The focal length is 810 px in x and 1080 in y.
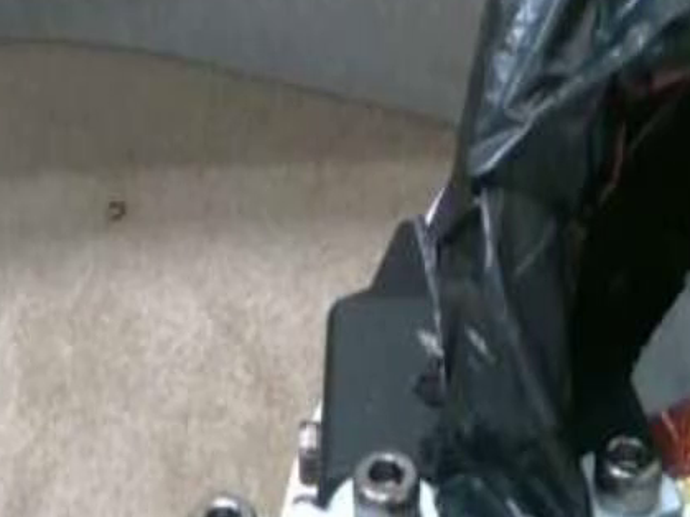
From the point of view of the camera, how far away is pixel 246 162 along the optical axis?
0.621 m

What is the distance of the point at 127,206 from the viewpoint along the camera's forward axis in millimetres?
602

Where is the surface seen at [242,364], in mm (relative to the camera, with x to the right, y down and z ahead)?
(-67, 52, 517)

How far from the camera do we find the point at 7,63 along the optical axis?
0.707 meters

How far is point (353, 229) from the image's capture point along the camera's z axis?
1.884 ft

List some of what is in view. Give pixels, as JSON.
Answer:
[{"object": "folded black bag", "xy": [611, 18]}]

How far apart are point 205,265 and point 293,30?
6.25 inches

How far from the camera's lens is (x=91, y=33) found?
697 mm

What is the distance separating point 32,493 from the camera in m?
0.474

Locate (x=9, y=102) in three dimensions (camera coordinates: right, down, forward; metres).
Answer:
(-0.286, -0.098, 0.679)

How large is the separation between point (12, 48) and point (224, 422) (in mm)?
384

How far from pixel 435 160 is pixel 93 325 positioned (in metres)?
0.263

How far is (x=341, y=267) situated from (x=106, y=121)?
235 mm

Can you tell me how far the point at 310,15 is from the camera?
0.608 m

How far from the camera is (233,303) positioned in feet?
1.788
